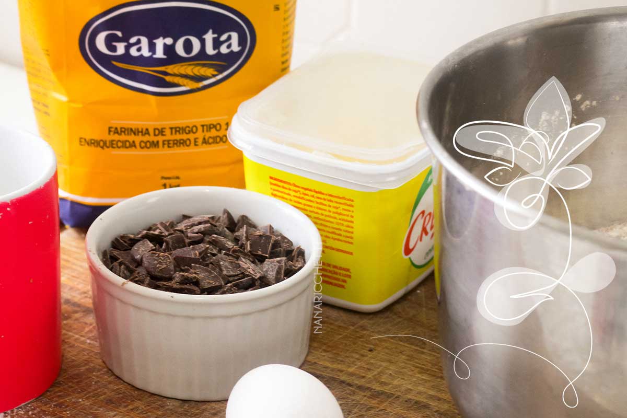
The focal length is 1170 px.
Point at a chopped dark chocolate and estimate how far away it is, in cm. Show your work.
Pixel: (205, 255)
Edges: (101, 255), (303, 255)
Size in pixels = 303 − 101 = 202 px
Physical size ≈ 8.0 cm
Distance from the camera = focal length × physical size / size in pixels = 1170 × 8.0 / 202 = 46.3 cm
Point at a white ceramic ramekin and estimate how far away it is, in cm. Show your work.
Pixel: (198, 322)
Edges: (97, 320), (311, 285)
Size in pixels = √((311 − 97)² + (320 − 285)²) = 217 px
Physical size ≈ 8.4 cm
Distance from the camera = focal length × physical size / size in pixels = 1170 × 8.4 / 217 = 45.3 cm
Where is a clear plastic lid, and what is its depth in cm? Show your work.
Pixel: (340, 118)
Edges: (233, 120), (416, 116)
Size in pixels = √((416 − 233)² + (120 − 116)²) = 183 px
Physical size ≈ 8.0 cm
Distance from the camera = focal length × physical size / size in pixels = 1170 × 8.0 / 183 = 51.1 cm
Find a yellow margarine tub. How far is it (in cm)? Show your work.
Pixel: (347, 170)
Edges: (310, 63), (394, 300)
Size in pixels = √((394 − 310)² + (300 − 63)²) = 251 px
Physical size ≈ 10.8 cm
Distance from the camera = focal length × physical size / size in pixels = 1170 × 10.8 / 251 = 50.3 cm
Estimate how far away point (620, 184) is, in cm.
48.1
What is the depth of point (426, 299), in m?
0.517
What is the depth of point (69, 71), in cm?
51.8
